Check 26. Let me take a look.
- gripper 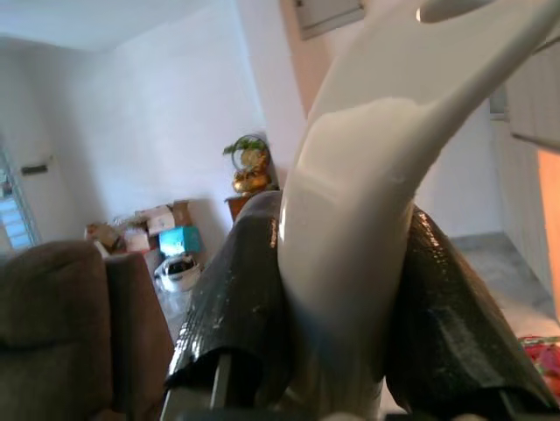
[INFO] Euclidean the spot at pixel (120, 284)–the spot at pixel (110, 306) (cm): 5.3
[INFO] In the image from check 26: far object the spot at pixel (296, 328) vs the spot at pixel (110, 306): spot at pixel (110, 306)
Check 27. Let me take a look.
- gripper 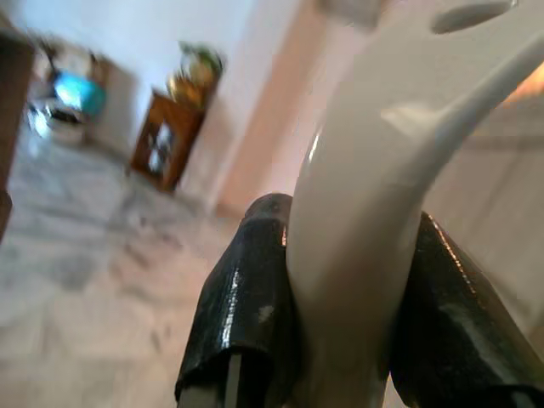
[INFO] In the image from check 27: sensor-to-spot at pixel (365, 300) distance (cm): 5.6
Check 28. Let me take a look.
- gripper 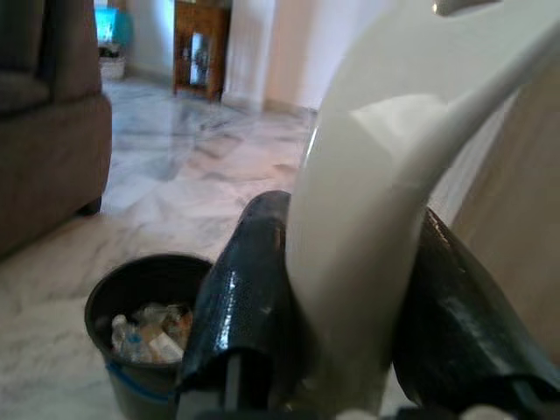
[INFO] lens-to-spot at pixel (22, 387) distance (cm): 79.6
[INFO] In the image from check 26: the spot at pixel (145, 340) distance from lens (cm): 87.0
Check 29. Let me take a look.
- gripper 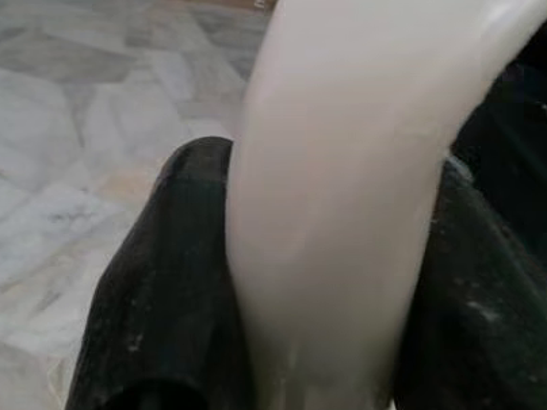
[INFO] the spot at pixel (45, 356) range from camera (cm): 86.6
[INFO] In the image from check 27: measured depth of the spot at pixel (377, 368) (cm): 6.3
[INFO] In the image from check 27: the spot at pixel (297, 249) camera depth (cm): 5.8
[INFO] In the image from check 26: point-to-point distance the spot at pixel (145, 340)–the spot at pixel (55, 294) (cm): 23.4
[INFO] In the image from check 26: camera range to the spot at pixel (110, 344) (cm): 81.7
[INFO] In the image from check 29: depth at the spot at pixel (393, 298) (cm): 6.1
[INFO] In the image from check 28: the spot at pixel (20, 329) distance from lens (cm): 87.5
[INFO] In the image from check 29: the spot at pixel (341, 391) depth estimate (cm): 6.7
